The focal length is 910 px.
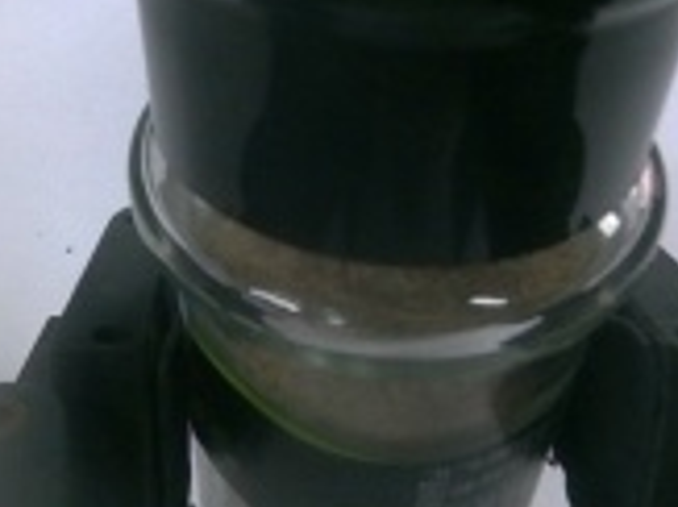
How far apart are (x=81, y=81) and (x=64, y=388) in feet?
0.513

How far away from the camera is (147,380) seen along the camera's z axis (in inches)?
2.73

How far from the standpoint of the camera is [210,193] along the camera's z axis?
0.181 feet

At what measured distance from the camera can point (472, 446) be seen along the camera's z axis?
2.59 inches

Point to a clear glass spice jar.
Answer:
(380,338)

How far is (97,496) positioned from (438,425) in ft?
0.093

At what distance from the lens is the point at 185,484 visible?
0.254 feet

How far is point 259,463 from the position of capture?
69mm

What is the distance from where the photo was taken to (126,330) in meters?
0.071

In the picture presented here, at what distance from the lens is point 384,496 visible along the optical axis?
68 mm

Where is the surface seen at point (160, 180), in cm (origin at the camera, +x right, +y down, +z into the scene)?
(-1.2, -0.5, 6.0)

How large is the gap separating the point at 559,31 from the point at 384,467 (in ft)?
0.115

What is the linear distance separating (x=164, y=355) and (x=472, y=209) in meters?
0.033

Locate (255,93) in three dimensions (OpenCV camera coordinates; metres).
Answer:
(-0.004, -0.008, 0.047)

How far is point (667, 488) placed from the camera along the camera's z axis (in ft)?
0.242
